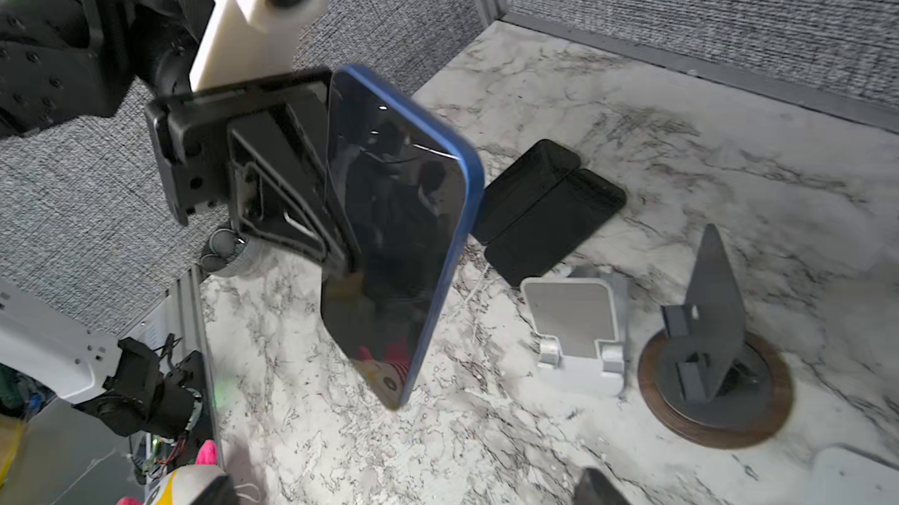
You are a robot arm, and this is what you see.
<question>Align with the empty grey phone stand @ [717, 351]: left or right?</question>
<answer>right</answer>
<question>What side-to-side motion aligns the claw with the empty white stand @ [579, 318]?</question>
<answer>15.3 centimeters right</answer>
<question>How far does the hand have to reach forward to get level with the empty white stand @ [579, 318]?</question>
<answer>21.3 centimeters</answer>
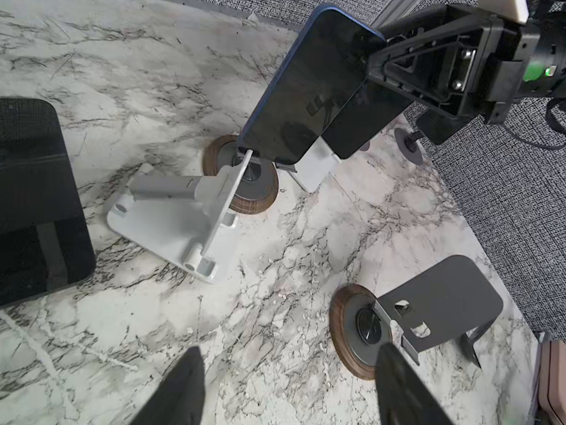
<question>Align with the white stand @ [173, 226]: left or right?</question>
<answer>left</answer>
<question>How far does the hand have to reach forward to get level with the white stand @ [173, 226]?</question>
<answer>17.7 centimeters</answer>
